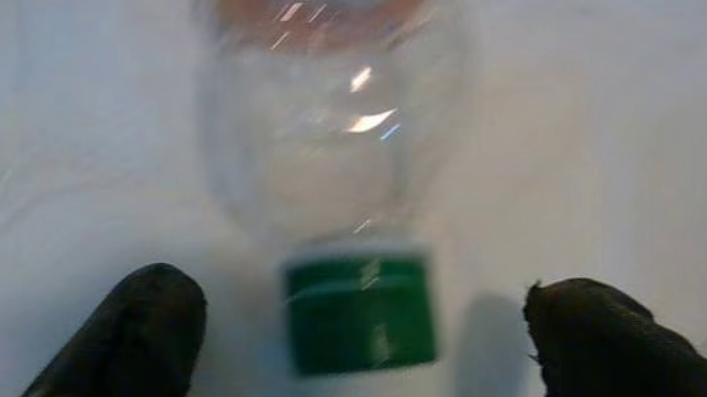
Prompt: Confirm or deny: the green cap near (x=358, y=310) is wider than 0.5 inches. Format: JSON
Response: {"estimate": true}

